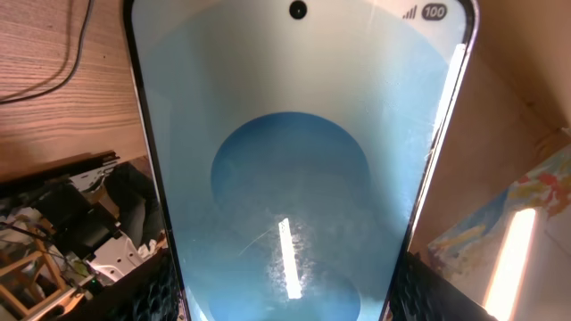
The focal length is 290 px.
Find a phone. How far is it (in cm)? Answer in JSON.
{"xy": [298, 90], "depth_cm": 6.5}
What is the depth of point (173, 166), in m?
0.074
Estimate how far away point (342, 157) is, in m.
0.072
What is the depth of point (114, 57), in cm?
39.7
